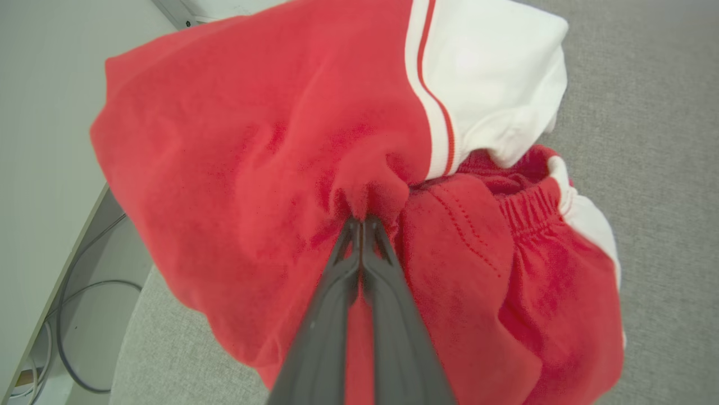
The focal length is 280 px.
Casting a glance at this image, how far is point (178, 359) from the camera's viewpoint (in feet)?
0.537

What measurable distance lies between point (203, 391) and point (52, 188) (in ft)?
1.775

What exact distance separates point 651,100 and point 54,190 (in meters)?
0.760

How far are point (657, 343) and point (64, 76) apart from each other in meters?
0.720

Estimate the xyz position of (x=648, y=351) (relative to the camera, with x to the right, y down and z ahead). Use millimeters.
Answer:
(122, 66, 106)

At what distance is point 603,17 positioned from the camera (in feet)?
0.560

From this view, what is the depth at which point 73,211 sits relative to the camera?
491 mm

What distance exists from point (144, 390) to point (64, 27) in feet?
1.796

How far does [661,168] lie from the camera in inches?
5.15

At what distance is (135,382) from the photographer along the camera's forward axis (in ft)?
0.557

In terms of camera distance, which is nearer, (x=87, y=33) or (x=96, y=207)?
(x=87, y=33)

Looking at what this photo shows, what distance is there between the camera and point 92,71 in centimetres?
44.8

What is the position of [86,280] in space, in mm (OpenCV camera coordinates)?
(-626, 199, 604)

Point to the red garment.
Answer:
[253, 141]

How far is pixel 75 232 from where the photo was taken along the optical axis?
1.646 ft

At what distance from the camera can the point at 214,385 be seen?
6.08 inches
